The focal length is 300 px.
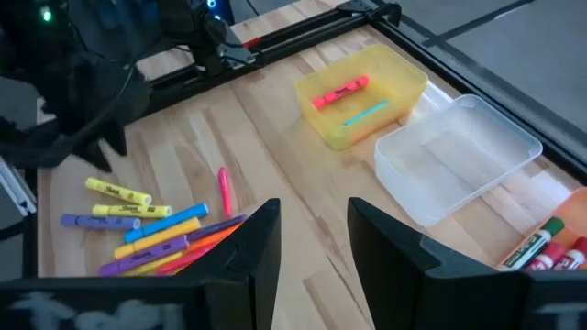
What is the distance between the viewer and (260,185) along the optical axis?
46.2cm

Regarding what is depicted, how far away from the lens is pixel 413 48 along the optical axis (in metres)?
0.59

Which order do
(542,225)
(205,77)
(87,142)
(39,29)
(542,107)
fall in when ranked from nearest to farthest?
(39,29) → (87,142) → (542,225) → (205,77) → (542,107)

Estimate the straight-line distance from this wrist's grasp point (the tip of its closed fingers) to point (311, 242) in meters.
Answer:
0.31

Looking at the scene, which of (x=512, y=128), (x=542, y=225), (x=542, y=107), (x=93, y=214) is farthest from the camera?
(x=542, y=107)

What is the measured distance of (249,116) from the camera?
548 mm

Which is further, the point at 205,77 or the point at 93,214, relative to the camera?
the point at 205,77

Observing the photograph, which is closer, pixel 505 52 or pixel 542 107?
pixel 542 107

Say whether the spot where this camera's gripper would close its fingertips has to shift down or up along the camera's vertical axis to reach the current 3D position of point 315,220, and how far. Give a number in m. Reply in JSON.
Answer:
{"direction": "down", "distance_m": 0.062}

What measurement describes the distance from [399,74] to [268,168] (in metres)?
0.28

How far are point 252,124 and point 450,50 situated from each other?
6.141 ft

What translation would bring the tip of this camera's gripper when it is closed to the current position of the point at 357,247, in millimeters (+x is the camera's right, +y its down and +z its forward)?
(12, 11, -5)

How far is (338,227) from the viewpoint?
41.2 cm

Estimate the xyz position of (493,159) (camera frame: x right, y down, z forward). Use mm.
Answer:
(304, -5, 446)

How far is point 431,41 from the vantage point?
1.98 meters

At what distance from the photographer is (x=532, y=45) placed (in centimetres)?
186.2

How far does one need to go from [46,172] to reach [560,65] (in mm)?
2420

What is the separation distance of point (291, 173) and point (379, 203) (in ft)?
0.46

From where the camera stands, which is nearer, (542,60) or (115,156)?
(115,156)

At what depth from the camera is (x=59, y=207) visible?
0.47 metres

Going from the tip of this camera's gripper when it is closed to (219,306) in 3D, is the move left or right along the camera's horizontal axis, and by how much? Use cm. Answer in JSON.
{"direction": "left", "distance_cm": 2.1}

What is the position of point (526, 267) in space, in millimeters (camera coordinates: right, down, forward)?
(273, 121, 344)

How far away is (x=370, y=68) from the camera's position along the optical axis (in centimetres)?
55.9

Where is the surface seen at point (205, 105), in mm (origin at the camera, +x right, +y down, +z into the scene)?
(-164, -110, 576)

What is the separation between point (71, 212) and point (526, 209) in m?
0.67

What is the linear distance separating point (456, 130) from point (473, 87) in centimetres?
9.6

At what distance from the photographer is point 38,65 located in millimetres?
287
